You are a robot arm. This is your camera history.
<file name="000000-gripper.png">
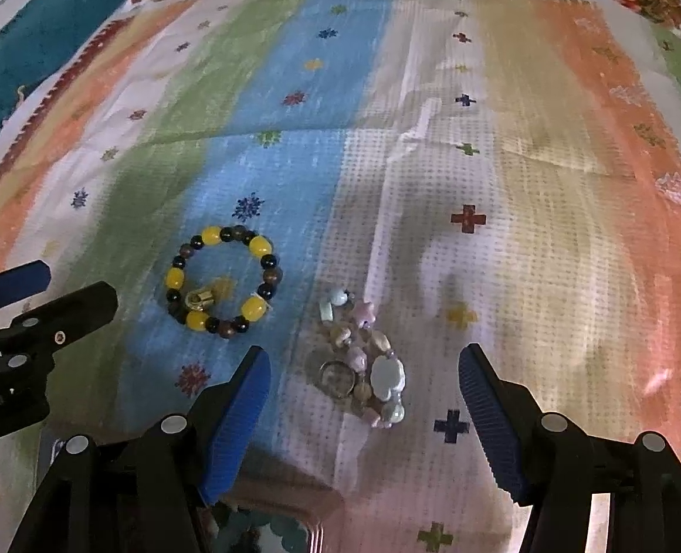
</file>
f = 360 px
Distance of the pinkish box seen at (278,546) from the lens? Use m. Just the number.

0.140

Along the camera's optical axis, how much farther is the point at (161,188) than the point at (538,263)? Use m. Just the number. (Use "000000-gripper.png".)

0.076

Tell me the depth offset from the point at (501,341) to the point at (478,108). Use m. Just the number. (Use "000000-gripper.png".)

0.069

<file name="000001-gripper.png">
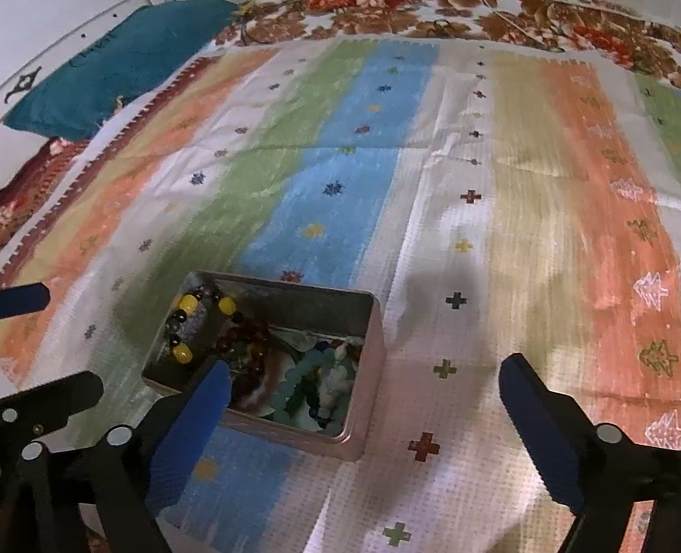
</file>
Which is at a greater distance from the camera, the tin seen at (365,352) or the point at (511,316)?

point at (511,316)

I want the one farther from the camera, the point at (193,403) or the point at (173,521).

point at (173,521)

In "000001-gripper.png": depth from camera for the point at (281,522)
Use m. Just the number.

0.189

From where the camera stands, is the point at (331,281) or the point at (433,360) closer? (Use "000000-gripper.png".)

point at (433,360)

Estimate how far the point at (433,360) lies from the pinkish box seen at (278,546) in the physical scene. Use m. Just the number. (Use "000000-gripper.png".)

0.125

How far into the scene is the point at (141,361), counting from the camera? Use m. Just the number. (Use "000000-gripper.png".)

0.199

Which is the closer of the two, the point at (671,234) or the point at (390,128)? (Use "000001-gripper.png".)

point at (671,234)

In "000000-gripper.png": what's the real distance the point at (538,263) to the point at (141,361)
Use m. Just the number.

0.247

